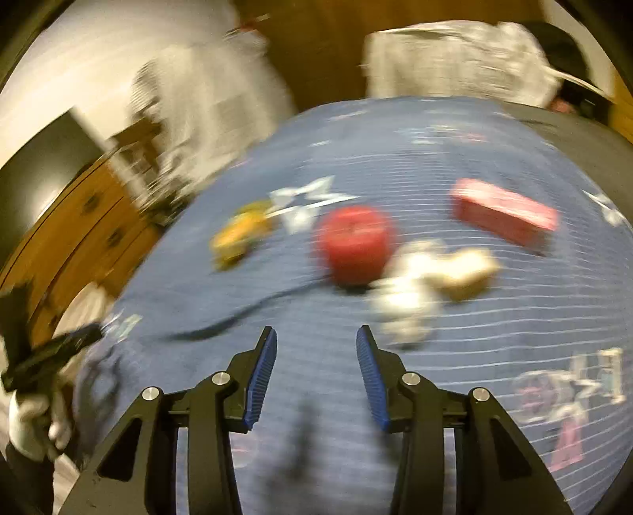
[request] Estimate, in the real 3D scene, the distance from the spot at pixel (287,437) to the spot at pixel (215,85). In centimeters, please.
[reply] Around 164.0 centimeters.
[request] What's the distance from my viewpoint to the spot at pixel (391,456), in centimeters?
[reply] About 13.4 centimeters from the camera.
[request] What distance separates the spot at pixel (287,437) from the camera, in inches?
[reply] Approximately 6.5 inches.
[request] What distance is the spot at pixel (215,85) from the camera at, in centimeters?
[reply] About 105.3 centimeters from the camera.
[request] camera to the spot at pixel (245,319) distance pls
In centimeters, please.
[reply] Depth: 25.9 centimeters.
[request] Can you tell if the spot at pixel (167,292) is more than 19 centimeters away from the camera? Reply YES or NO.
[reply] YES
